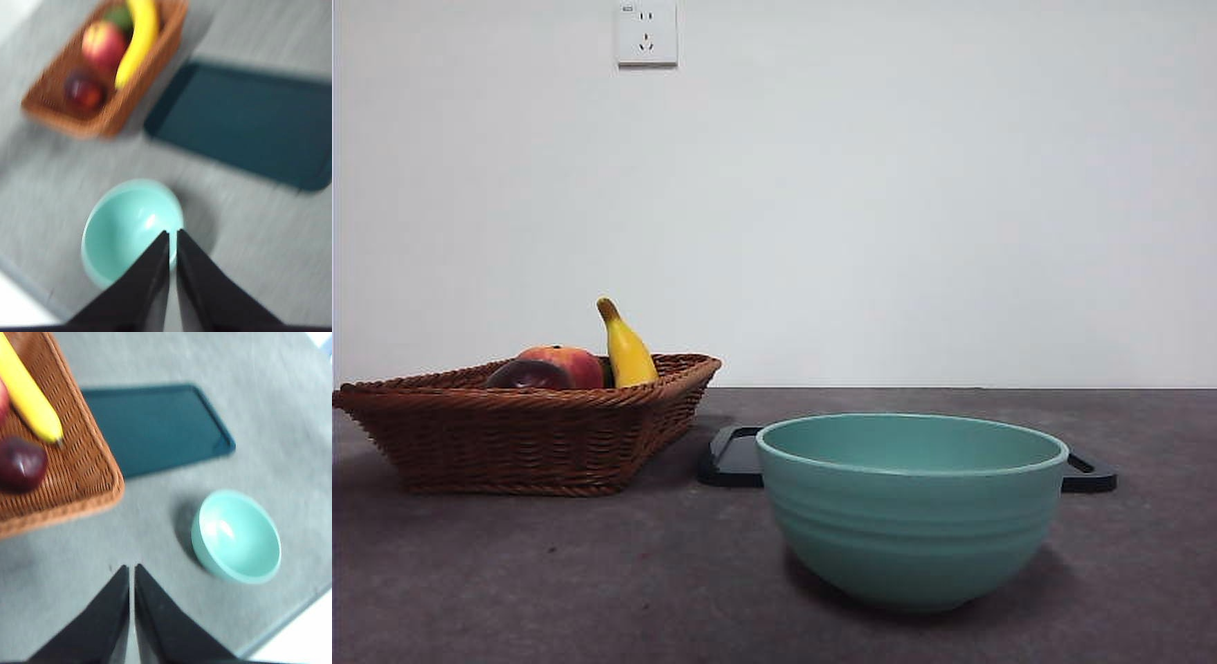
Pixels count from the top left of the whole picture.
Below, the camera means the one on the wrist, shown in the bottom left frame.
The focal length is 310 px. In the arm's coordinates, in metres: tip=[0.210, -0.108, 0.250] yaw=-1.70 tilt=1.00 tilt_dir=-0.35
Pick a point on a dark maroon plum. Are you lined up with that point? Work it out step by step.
Dark maroon plum: at (16, 462)
Spot straight below the gripper: (56, 658)
Gap right in the picture ≈ -0.071 m
Gap up in the picture ≈ 0.157 m
Picture right, in the arm's axes = (cos(yaw), sin(yaw)) = (cos(-1.70), sin(-1.70)) = (-0.129, -0.992)
Picture up, in the arm's axes = (-sin(yaw), cos(yaw)) = (0.992, -0.129)
Move = gap right × picture right + gap up × picture up = -0.071 × (-0.129, -0.992) + 0.157 × (0.992, -0.129) = (0.165, 0.050) m
Target = tip + move = (0.210, -0.108) + (0.165, 0.050) = (0.375, -0.058) m
Length of the move = √(0.165² + 0.050²) = 0.172 m
Lined up (within 0.02 m)? 0.172 ≥ 0.02, so no
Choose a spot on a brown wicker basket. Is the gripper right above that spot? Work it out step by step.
Brown wicker basket: at (44, 504)
Spot straight below the gripper: (56, 658)
Gap right in the picture ≈ -0.037 m
Gap up in the picture ≈ 0.155 m
Picture right, in the arm's axes = (cos(yaw), sin(yaw)) = (cos(-1.70), sin(-1.70)) = (-0.129, -0.992)
Picture up, in the arm's axes = (-sin(yaw), cos(yaw)) = (0.992, -0.129)
Move = gap right × picture right + gap up × picture up = -0.037 × (-0.129, -0.992) + 0.155 × (0.992, -0.129) = (0.159, 0.017) m
Target = tip + move = (0.210, -0.108) + (0.159, 0.017) = (0.369, -0.091) m
Length of the move = √(0.159² + 0.017²) = 0.160 m
Lined up (within 0.02 m)? 0.160 ≥ 0.02, so no
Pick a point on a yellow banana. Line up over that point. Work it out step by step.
Yellow banana: at (16, 384)
Spot straight below the gripper: (56, 658)
Gap right in the picture ≈ -0.095 m
Gap up in the picture ≈ 0.278 m
Picture right, in the arm's axes = (cos(yaw), sin(yaw)) = (cos(-1.70), sin(-1.70)) = (-0.129, -0.992)
Picture up, in the arm's axes = (-sin(yaw), cos(yaw)) = (0.992, -0.129)
Move = gap right × picture right + gap up × picture up = -0.095 × (-0.129, -0.992) + 0.278 × (0.992, -0.129) = (0.288, 0.058) m
Target = tip + move = (0.210, -0.108) + (0.288, 0.058) = (0.498, -0.050) m
Length of the move = √(0.288² + 0.058²) = 0.294 m
Lined up to begin with (within 0.02 m)? 0.294 ≥ 0.02, so no
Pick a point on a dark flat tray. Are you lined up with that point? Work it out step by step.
Dark flat tray: at (156, 426)
Spot straight below the gripper: (56, 658)
Gap right in the picture ≈ 0.109 m
Gap up in the picture ≈ 0.334 m
Picture right, in the arm's axes = (cos(yaw), sin(yaw)) = (cos(-1.70), sin(-1.70)) = (-0.129, -0.992)
Picture up, in the arm's axes = (-sin(yaw), cos(yaw)) = (0.992, -0.129)
Move = gap right × picture right + gap up × picture up = 0.109 × (-0.129, -0.992) + 0.334 × (0.992, -0.129) = (0.317, -0.151) m
Target = tip + move = (0.210, -0.108) + (0.317, -0.151) = (0.527, -0.259) m
Length of the move = √(0.317² + (-0.151)²) = 0.351 m
Lined up (within 0.02 m)? 0.351 ≥ 0.02, so no
